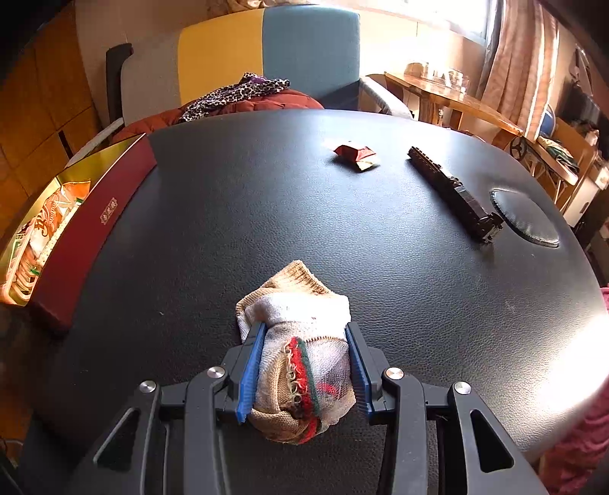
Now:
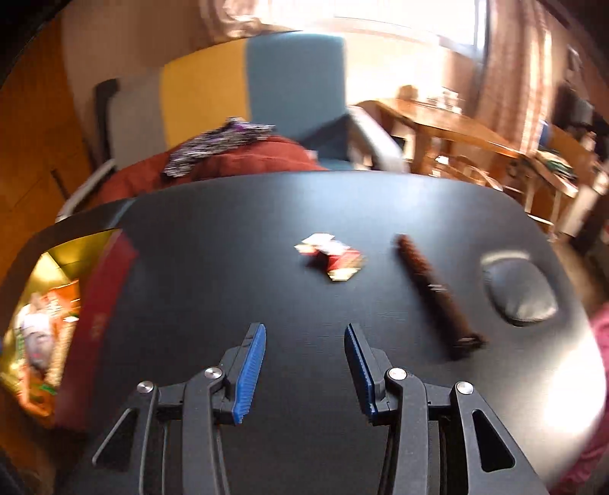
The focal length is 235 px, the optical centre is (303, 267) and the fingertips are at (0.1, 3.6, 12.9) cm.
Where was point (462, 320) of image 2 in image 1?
[478, 204]
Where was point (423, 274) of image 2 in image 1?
[437, 171]
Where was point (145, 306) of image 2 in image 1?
[157, 208]
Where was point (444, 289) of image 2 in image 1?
[458, 181]
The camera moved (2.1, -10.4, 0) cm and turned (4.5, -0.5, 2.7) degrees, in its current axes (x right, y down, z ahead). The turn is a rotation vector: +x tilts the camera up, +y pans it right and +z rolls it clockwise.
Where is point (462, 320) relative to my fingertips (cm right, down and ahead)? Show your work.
Same point in image 1: (478, 204)
Lens distortion: too large to triangulate
Estimated depth ≈ 18.1 cm
Right of the camera ≈ 15.0 cm
Down from the camera ≈ 5.0 cm
Offset = (right, down, depth) - fingertips = (15.0, 5.0, 18.1) - (0.1, 3.6, 12.9) = (14.9, 1.4, 5.2) cm
Between the fingers? no
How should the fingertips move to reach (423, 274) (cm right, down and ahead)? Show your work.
Same point in image 1: (437, 171)
Lens distortion: too large to triangulate
Estimated depth ≈ 22.7 cm
Right of the camera ≈ 12.8 cm
Down from the camera ≈ 0.7 cm
Offset = (right, down, depth) - fingertips = (12.8, 0.7, 22.7) - (0.1, 3.6, 12.9) = (12.7, -2.9, 9.8) cm
Between the fingers? no
